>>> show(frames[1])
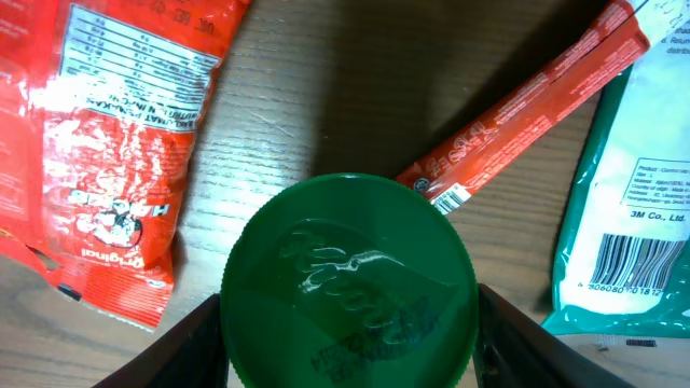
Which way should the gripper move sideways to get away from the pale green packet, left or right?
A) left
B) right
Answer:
A) left
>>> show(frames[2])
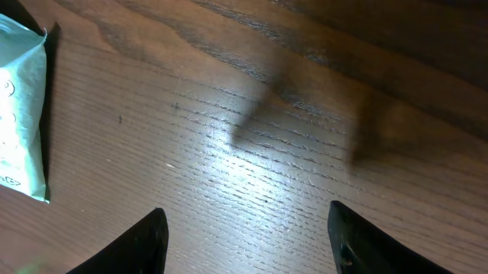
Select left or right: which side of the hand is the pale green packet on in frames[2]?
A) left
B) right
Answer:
A) left
